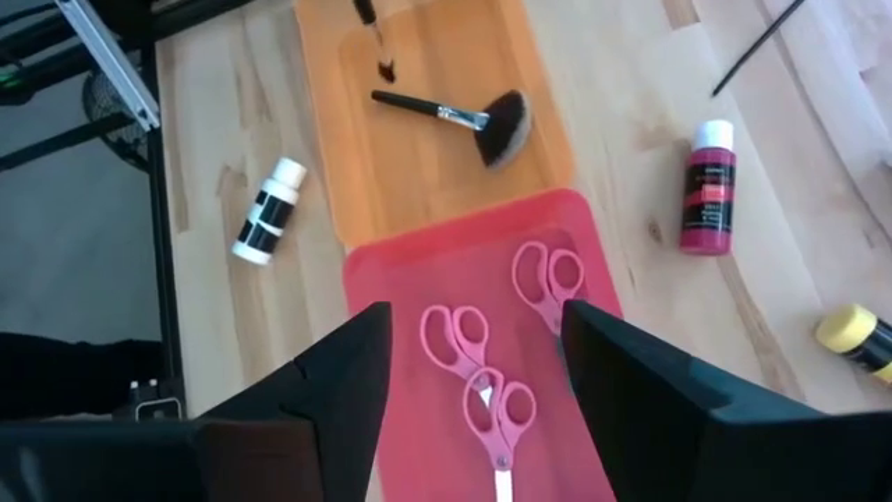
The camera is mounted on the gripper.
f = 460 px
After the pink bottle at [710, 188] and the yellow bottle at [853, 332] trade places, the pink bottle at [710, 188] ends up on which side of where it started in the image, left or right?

right

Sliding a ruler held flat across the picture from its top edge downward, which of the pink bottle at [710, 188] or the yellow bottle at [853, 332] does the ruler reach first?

the pink bottle

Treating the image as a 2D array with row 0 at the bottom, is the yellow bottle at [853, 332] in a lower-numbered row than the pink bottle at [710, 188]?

yes

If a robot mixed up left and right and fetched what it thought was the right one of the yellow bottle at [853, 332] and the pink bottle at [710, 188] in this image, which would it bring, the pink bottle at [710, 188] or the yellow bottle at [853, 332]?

the pink bottle

